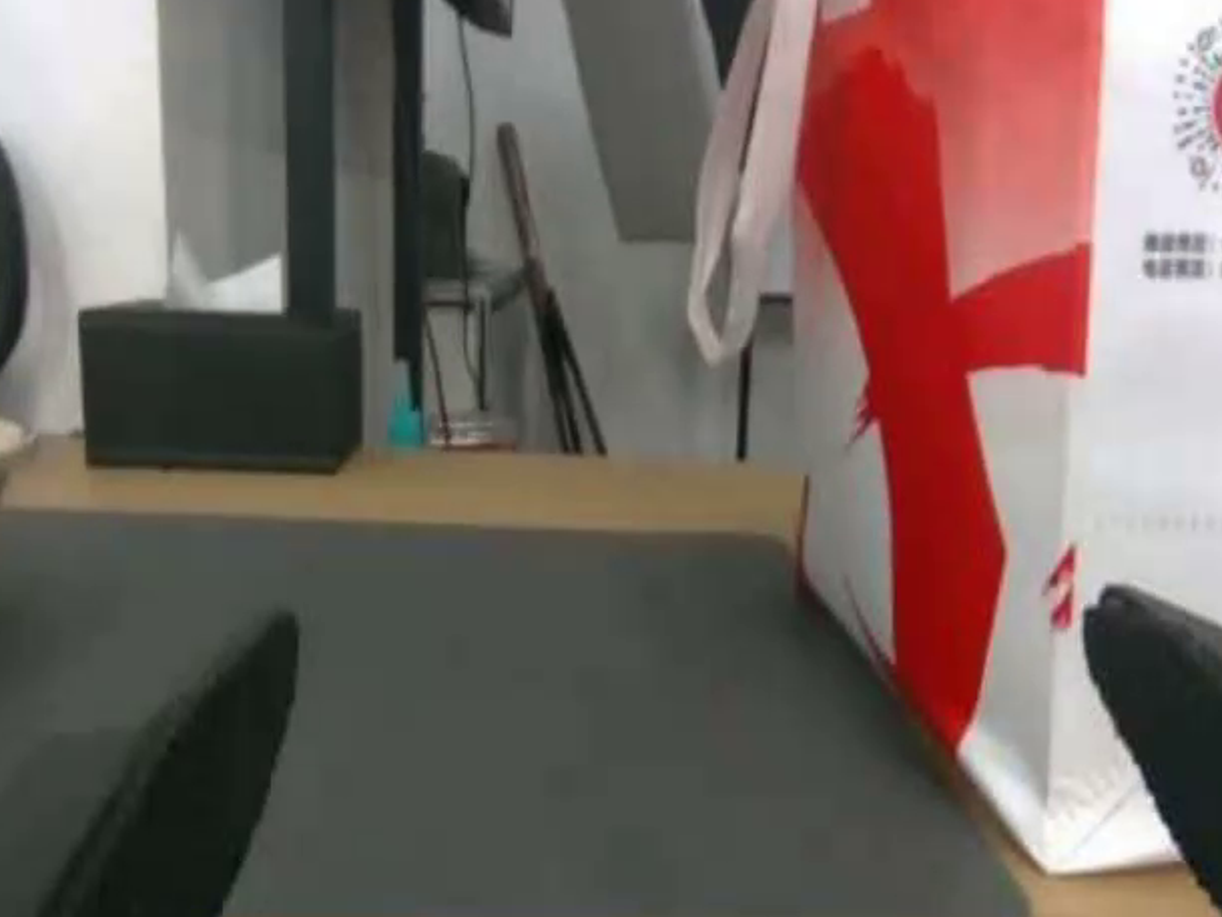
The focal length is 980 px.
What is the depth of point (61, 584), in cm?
53.7
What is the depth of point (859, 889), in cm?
31.4
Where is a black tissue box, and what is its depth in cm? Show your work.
Location: (183, 390)
Edges: (82, 383), (359, 392)
Span in the image = √((359 - 82)² + (392 - 383)²) = 277 px
Real span ≈ 21.4 cm
Depth = focal length × real span / span in the image = 980 × 21.4 / 277 = 75.7 cm
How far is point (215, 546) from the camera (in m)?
0.618
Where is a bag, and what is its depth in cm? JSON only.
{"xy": [1066, 99], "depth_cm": 29.9}
